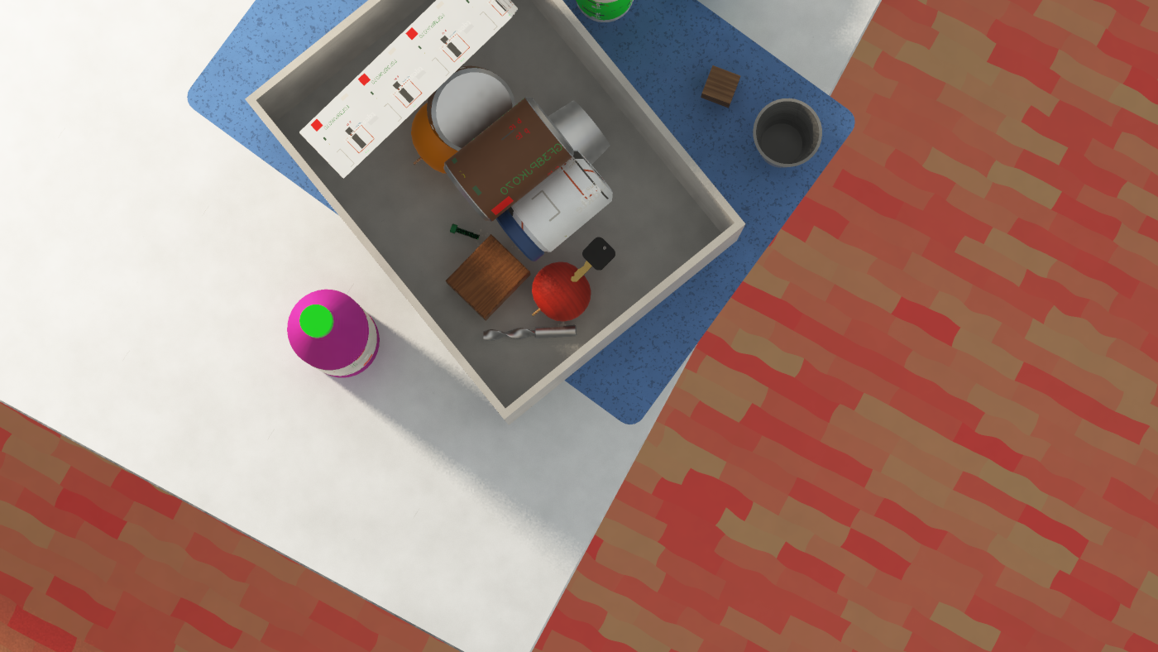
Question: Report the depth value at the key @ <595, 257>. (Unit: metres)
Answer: Maybe 2.98 m.

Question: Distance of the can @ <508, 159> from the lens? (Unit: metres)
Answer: Estimated at 2.87 m.

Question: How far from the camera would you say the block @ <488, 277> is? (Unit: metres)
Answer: The block @ <488, 277> sits about 3.01 m away.

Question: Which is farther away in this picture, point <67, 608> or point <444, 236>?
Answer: Point <67, 608> is further away.

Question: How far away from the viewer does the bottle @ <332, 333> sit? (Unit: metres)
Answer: I'd estimate 2.79 m.

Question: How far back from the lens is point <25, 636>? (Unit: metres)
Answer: 3.92 m from the camera.

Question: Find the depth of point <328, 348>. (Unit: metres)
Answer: Its depth is about 2.82 m.

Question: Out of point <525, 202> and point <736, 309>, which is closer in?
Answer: Going with point <525, 202>.

